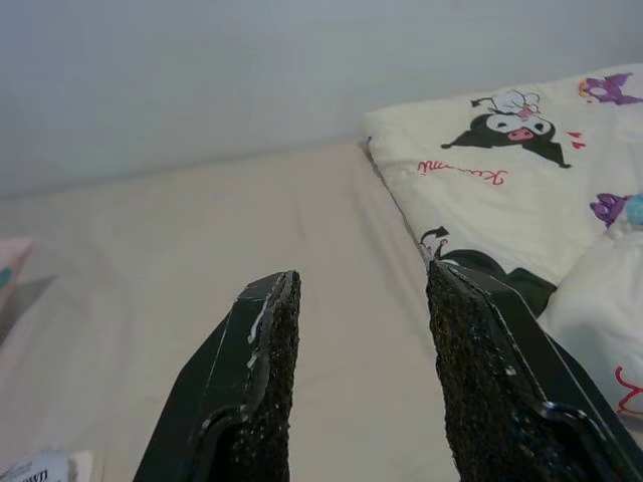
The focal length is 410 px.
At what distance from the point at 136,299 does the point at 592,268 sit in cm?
60.8

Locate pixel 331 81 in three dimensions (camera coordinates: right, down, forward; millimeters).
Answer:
(7, -356, 892)

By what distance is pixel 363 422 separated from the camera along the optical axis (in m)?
0.434

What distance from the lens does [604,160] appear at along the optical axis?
67.3cm

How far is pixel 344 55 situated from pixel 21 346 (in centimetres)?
77.7

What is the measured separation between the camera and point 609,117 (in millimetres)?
774

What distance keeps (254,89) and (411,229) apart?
47.6 cm

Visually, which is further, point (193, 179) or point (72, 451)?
point (193, 179)

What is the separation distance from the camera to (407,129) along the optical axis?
32.48 inches

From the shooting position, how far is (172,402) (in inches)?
2.51

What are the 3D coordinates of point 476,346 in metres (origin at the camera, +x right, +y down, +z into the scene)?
(0.027, 0.019, 0.074)

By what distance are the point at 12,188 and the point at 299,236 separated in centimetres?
70.3

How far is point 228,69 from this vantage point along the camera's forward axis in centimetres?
84.3

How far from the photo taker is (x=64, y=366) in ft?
1.743

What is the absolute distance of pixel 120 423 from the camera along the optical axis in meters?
0.462

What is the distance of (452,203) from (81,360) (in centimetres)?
56.7

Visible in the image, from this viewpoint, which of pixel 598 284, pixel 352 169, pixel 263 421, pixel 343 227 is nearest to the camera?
pixel 263 421

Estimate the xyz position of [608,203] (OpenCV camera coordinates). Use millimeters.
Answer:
(404, -60, 588)

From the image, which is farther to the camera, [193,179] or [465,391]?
[193,179]

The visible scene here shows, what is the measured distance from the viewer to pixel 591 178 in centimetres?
64.0

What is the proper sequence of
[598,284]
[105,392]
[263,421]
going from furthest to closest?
[105,392] > [598,284] > [263,421]

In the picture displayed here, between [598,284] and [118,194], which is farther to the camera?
[118,194]

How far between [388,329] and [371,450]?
0.152 meters
